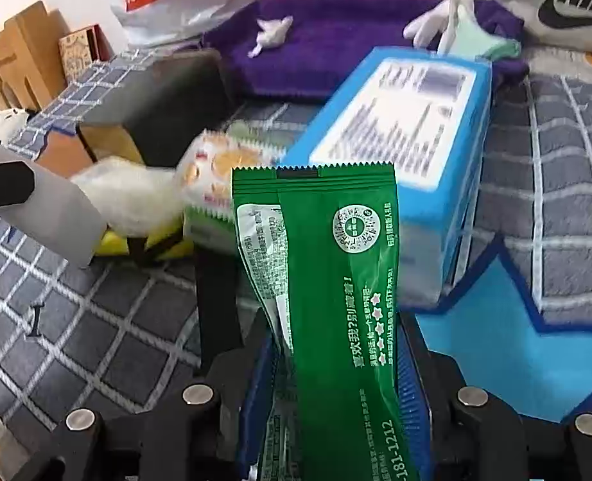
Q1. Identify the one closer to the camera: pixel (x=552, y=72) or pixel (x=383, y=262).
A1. pixel (x=383, y=262)

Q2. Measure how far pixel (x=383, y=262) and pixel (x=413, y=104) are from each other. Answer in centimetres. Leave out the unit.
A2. 12.3

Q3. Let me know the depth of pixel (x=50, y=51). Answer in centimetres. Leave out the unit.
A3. 81.9

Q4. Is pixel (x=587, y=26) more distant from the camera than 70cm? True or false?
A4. false

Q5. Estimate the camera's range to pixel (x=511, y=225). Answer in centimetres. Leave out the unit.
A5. 20.6

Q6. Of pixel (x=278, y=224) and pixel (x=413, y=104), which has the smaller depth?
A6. pixel (x=278, y=224)

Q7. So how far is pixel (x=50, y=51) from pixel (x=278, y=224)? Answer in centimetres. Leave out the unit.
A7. 107.8

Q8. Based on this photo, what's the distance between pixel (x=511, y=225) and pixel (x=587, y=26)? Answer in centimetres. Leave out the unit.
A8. 30.9

